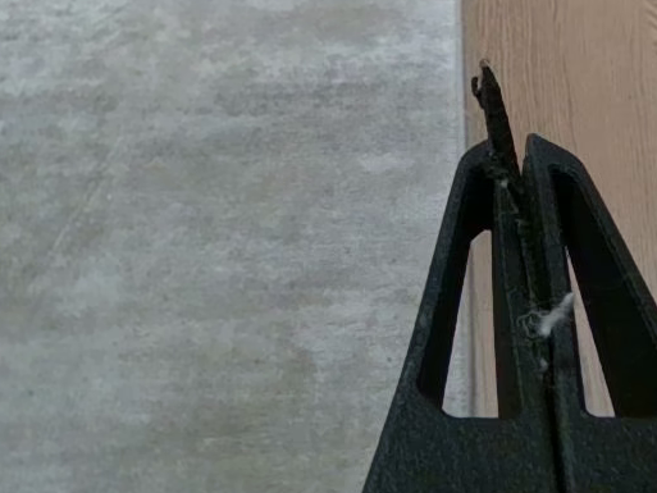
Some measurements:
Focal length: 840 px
* **relative depth the spot at (106, 63) wrt the spot at (409, 296):** 0.31 meters
* **range the spot at (342, 400) to the spot at (259, 17):** 0.61 meters
* **the spot at (259, 17) distance from lens:** 1.20 meters
* **depth at the spot at (334, 119):** 1.06 meters
